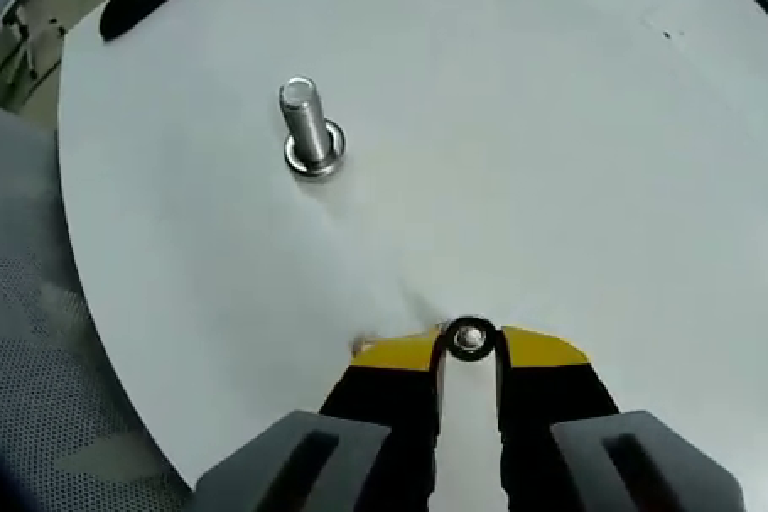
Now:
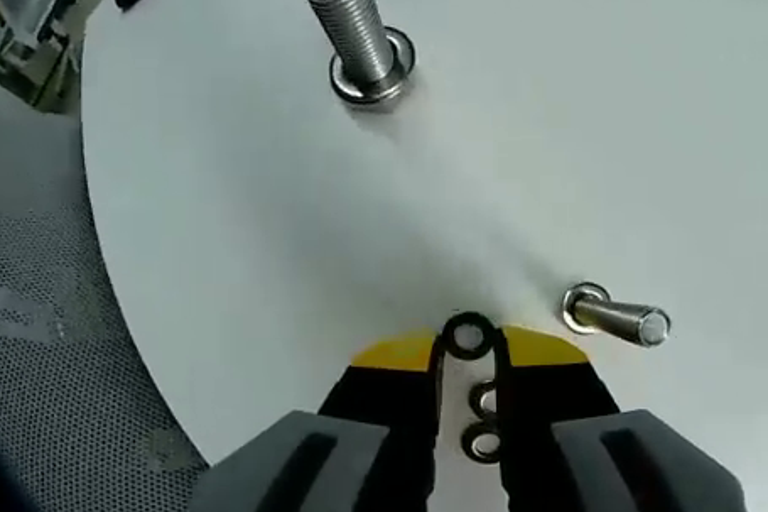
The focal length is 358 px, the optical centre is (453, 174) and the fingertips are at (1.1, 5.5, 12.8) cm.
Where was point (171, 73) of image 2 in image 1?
[148, 115]
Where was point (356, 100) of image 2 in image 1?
[301, 172]
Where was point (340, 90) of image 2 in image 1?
[289, 162]
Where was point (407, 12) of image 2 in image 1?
[346, 89]
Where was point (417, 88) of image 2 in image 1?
[348, 166]
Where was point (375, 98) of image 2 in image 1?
[315, 173]
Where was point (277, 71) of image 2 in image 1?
[240, 137]
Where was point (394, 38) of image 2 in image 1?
[332, 129]
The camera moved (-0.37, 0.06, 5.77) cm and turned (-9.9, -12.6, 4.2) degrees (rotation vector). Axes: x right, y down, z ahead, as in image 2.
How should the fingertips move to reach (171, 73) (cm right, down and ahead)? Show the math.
Match in image 1: (148, 115)
Lens distortion: too large to triangulate
Depth: about 16.8 cm
Right of the camera: about -18.0 cm
Down from the camera: about -6.5 cm
Offset = (right, down, depth) - fingertips = (-18.0, -6.5, 16.8) - (1.1, 5.5, 12.8) = (-19.1, -12.0, 4.0) cm
If I closed now, would that point be between the fingertips? no
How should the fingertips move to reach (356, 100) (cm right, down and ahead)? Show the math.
Match in image 1: (301, 172)
Lens distortion: too large to triangulate
Depth: about 13.6 cm
Right of the camera = (x - centre x) * depth / focal length = (356 - 453) * 13.6 / 358 = -3.7 cm
Down from the camera = (y - centre y) * depth / focal length = (100 - 174) * 13.6 / 358 = -2.8 cm
Offset = (right, down, depth) - fingertips = (-3.7, -2.8, 13.6) - (1.1, 5.5, 12.8) = (-4.8, -8.3, 0.8) cm
If I closed now, would that point be between the fingertips? no
